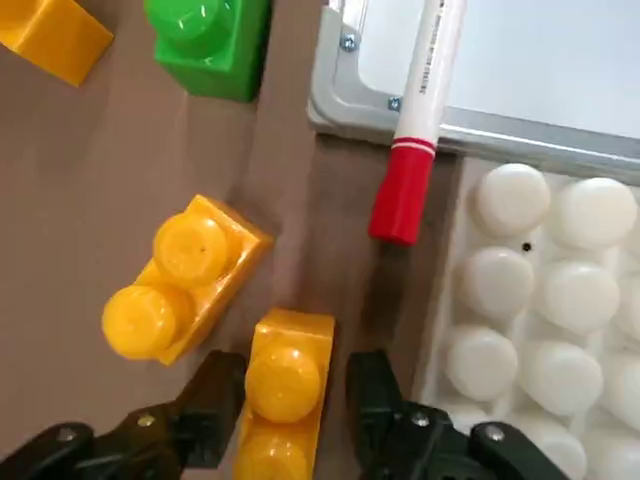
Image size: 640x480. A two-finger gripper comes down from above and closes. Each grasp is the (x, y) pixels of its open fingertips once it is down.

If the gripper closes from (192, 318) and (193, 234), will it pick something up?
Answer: No

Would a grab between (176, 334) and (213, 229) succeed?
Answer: No

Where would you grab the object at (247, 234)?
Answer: [[146, 243], [246, 315]]

